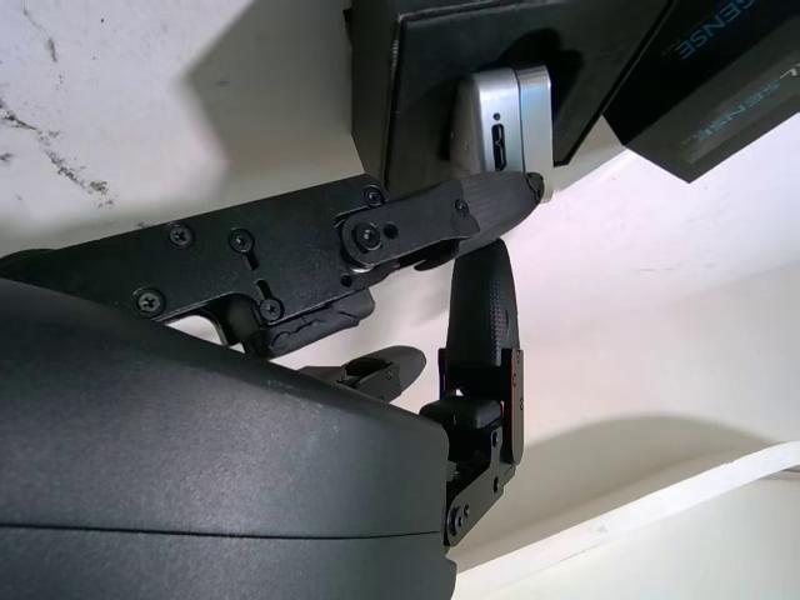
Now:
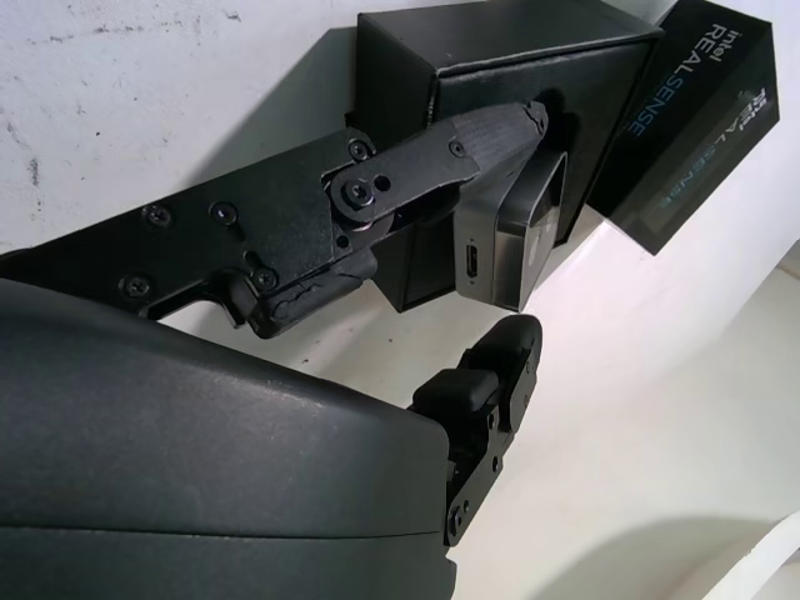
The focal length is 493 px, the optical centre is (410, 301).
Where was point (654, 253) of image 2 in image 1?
[688, 181]
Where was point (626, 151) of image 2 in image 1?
[665, 77]
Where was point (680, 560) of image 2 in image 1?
[669, 450]
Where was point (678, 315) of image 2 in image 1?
[739, 233]
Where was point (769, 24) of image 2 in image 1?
out of view
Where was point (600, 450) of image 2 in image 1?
[627, 340]
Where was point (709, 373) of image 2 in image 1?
[770, 291]
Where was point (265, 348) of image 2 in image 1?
hidden
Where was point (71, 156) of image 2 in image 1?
[80, 42]
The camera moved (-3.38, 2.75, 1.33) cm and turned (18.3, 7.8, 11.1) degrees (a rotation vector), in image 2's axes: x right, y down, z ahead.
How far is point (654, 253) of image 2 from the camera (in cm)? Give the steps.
Match in image 1: (688, 181)
Lens distortion: small
With the camera's turn undone = (688, 181) rotated by (-18.3, -7.8, -11.1) degrees = (586, 302)
Disparity in x = 586 - 654 = -68 px
Pixels from centre = 586 - 410 = 176 px
Depth = (focal length × move right - pixels from centre × move ahead) / disparity = (493 × (-3.38) - 176 × 1.33) / (-68) = (-1666.34 - 234.08) / (-68) = -1900.42 / (-68) = 27.9 cm
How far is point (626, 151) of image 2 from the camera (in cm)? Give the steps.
Match in image 1: (665, 77)
Lens distortion: small
With the camera's turn undone = (665, 77) rotated by (-18.3, -7.8, -11.1) degrees = (540, 222)
Disparity in x = 540 - 626 = -86 px
Pixels from centre = 540 - 410 = 130 px
Depth = (focal length × move right - pixels from centre × move ahead) / disparity = (493 × (-3.38) - 130 × 1.33) / (-86) = (-1666.34 - 172.9) / (-86) = -1839.24 / (-86) = 21.4 cm
